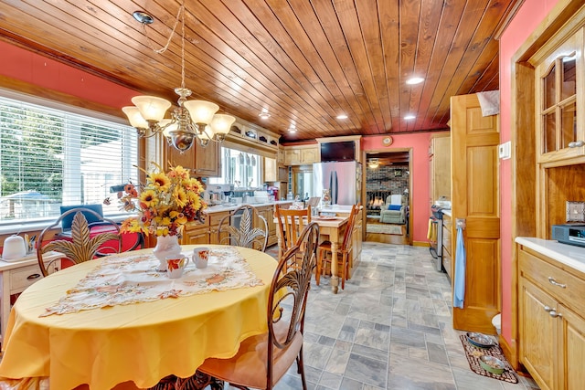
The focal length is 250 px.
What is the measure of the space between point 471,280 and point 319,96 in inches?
105

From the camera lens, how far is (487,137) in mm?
2072

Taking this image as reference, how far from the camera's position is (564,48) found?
4.39 ft

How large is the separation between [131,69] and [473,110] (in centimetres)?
324

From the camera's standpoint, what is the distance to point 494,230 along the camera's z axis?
2.05 m

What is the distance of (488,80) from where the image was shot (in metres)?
2.96

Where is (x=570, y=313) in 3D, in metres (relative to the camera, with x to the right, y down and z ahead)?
(1.25, 0.53, 1.14)

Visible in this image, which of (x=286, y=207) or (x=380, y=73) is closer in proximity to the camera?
(x=380, y=73)

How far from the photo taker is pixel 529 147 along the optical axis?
1.62m

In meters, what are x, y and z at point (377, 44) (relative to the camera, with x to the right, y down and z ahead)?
(0.72, -1.29, 2.16)

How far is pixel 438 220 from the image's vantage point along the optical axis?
3.69 m

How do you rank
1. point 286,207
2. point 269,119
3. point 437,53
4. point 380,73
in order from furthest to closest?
1. point 286,207
2. point 269,119
3. point 380,73
4. point 437,53

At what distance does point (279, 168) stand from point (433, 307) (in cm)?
438

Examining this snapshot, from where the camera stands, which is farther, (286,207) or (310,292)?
(286,207)

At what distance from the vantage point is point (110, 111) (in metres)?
2.77

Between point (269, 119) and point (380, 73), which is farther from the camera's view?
point (269, 119)

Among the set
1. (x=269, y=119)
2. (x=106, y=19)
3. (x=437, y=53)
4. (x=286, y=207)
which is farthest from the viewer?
(x=286, y=207)

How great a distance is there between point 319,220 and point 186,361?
7.52ft

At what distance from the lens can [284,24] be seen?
1899mm

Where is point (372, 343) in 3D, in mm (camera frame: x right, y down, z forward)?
(619, 1152, 1962)

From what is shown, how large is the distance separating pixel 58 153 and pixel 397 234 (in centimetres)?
667

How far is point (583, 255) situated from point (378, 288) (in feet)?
6.80

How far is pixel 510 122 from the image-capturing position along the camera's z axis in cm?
172
